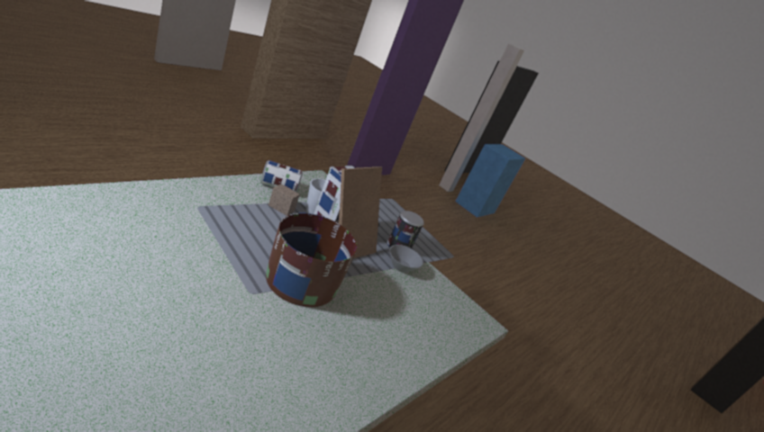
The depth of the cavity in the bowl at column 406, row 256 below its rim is 33 mm.
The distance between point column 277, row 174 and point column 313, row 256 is 335 mm.
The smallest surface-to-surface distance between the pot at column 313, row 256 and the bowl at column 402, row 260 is 181 mm.
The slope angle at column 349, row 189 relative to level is 67°.
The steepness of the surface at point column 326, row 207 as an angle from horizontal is 90°.
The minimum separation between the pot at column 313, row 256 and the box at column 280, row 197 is 185 mm.
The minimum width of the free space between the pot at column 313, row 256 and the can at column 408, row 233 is 253 mm.
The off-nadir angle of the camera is 63°.
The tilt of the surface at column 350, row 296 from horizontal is 0°.
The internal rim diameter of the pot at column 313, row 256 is 174 mm.
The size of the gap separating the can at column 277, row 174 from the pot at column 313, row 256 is 293 mm.
